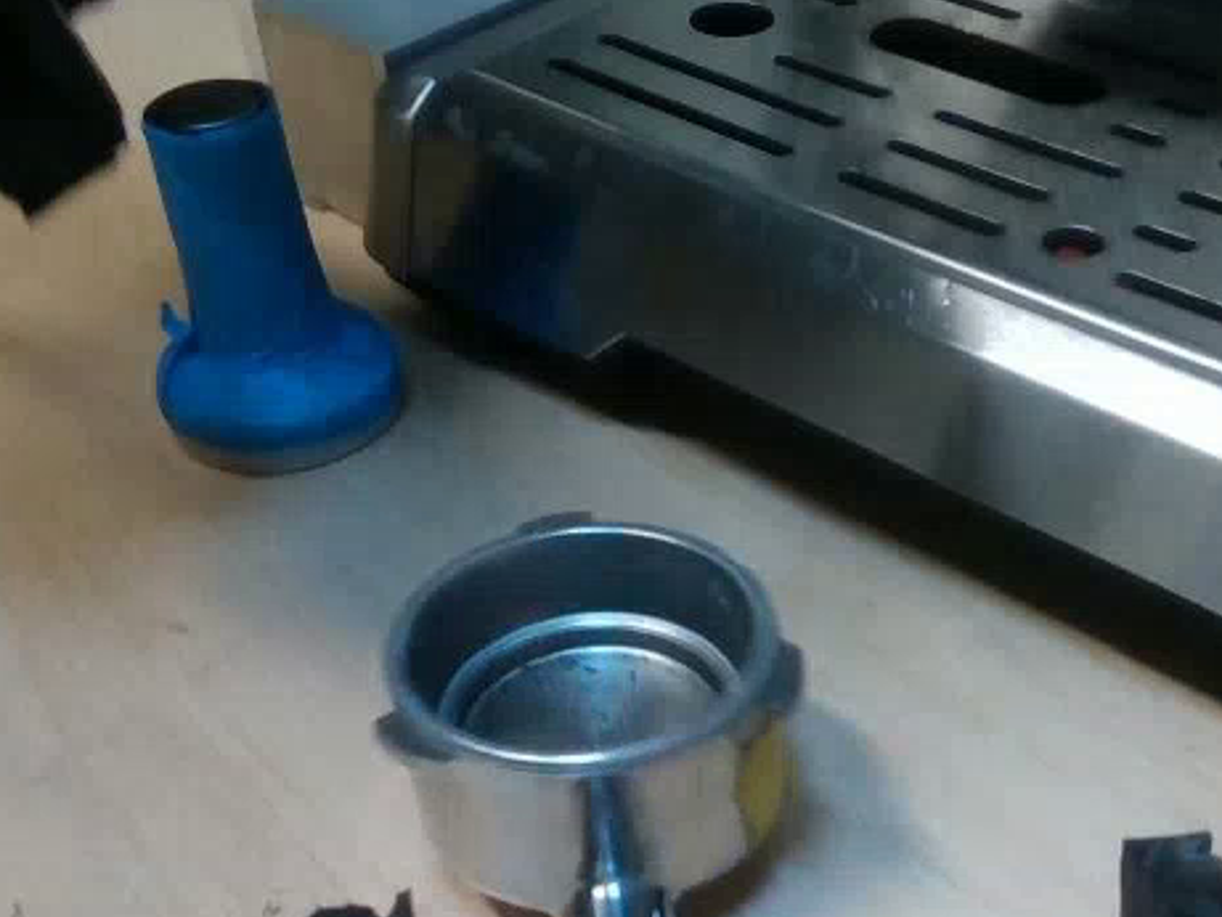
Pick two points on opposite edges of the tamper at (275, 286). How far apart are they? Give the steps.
Physical span: about 7.6 cm
Opposite edges: (265, 85), (285, 472)
Span in the image = sqrt((285 - 265)^2 + (472 - 85)^2) = 388 px
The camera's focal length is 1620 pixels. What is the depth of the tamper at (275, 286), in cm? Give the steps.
Depth = focal length * physical span / span in the image = 1620 * 7.6 / 388 = 31.7 cm
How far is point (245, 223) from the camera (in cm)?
31.0
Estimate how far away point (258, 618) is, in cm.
30.9
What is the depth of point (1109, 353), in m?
0.27
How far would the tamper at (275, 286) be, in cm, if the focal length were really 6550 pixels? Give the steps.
Depth = focal length * physical span / span in the image = 6550 * 7.6 / 388 = 128.3 cm
